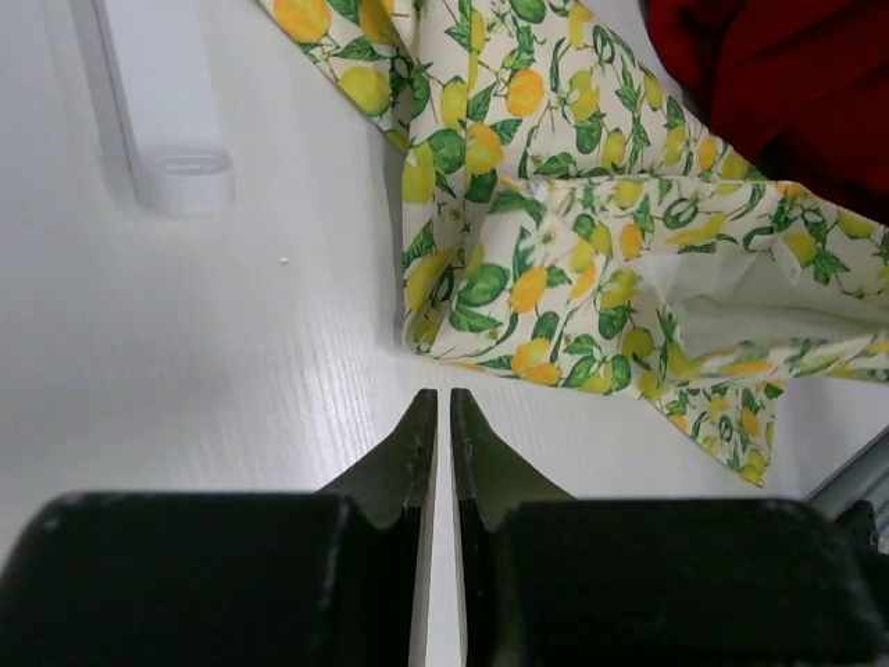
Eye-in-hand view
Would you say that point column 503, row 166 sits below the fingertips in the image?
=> No.
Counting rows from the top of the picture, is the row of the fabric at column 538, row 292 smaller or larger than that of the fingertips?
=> The row number is smaller for the fabric at column 538, row 292.
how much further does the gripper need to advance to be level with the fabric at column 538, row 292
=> 8.1 cm forward.
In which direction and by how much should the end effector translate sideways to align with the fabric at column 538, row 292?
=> Estimate: 4.1 cm right.
